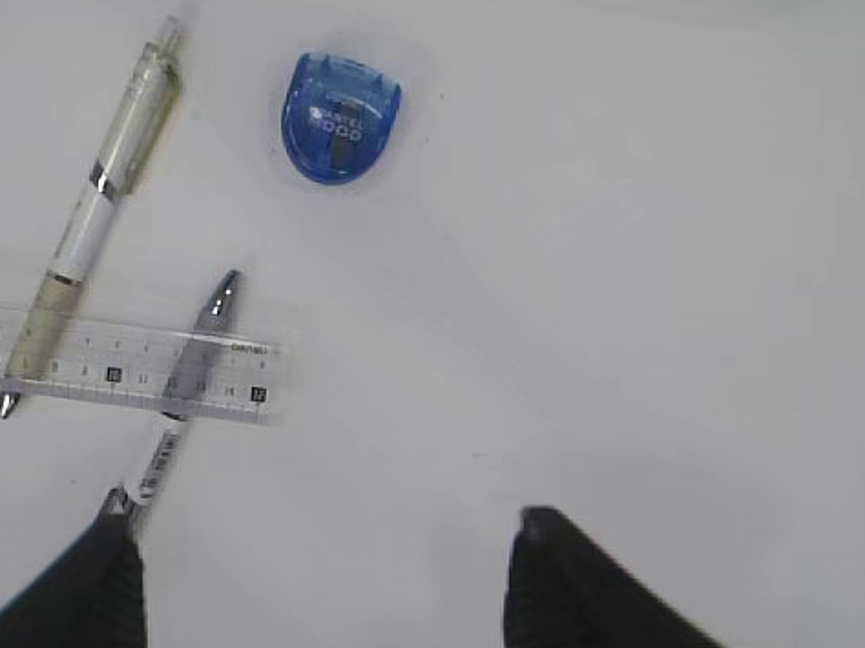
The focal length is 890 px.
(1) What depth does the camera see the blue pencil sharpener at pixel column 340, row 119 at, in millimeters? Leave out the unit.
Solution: 290
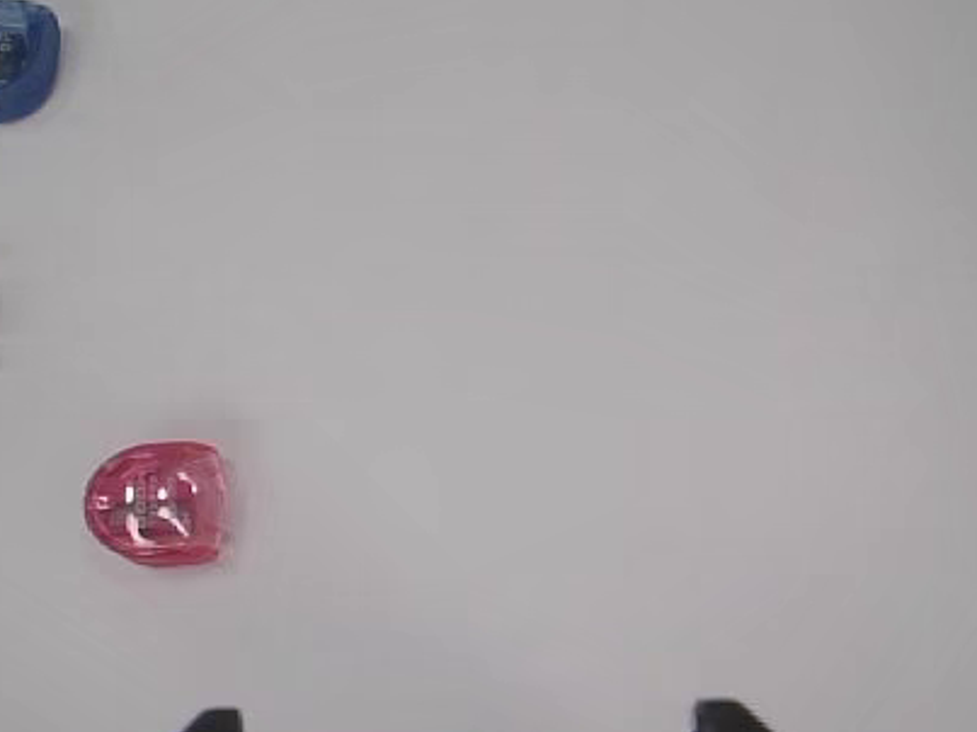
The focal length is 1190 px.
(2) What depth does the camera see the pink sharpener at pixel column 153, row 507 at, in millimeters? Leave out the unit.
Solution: 360
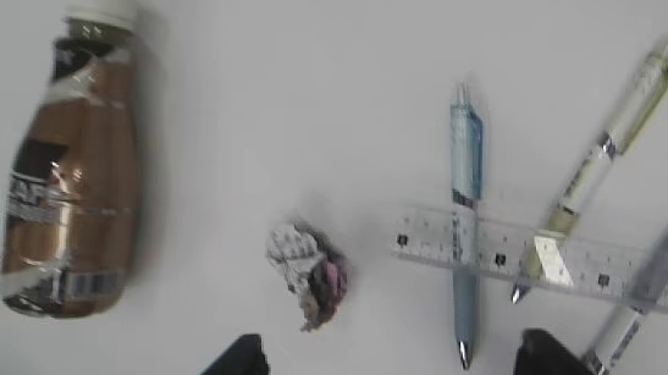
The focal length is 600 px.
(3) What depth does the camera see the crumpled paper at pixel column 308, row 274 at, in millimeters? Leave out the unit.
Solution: 301
